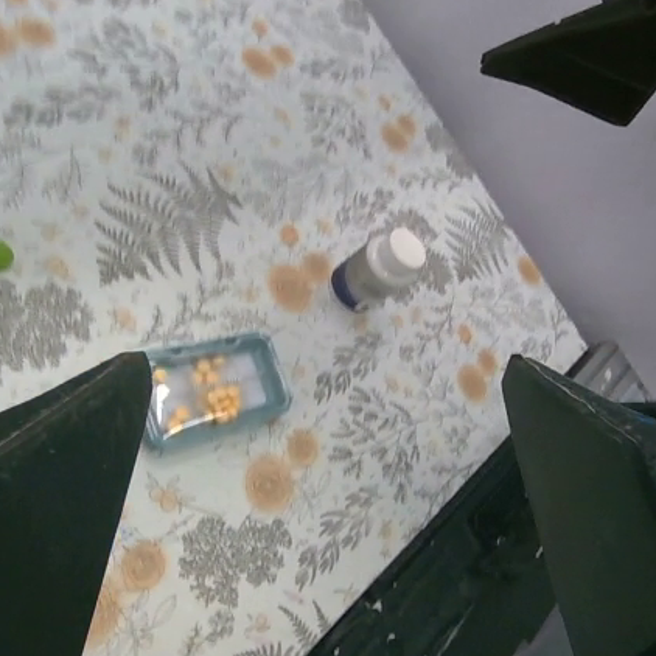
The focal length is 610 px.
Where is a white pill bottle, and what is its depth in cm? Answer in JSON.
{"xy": [392, 258], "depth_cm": 50.8}
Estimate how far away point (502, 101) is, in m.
0.779
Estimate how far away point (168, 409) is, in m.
0.433
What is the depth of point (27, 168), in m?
0.449
